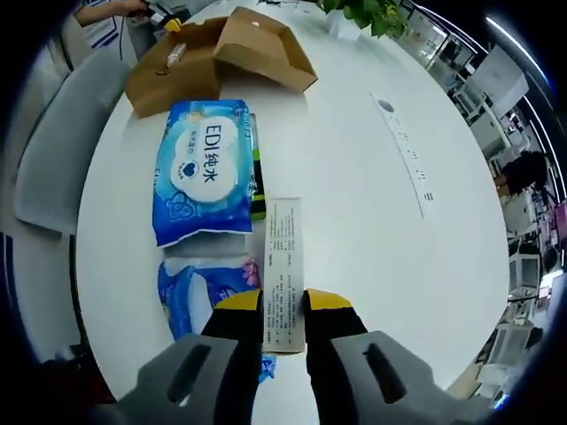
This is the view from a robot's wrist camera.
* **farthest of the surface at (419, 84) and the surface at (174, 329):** The surface at (419, 84)
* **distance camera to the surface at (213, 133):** 188 mm
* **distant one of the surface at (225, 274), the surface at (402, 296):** The surface at (402, 296)
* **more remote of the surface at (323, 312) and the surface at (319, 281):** The surface at (319, 281)
